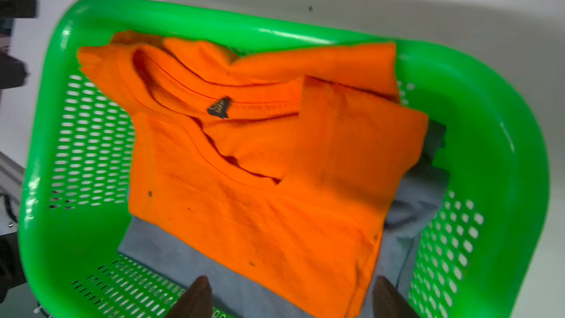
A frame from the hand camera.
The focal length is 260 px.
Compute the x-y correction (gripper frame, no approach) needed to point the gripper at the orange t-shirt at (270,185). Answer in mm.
left 14 mm, down 21 mm
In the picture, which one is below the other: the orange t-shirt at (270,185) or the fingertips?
the fingertips
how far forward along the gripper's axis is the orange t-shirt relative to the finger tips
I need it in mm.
93 mm
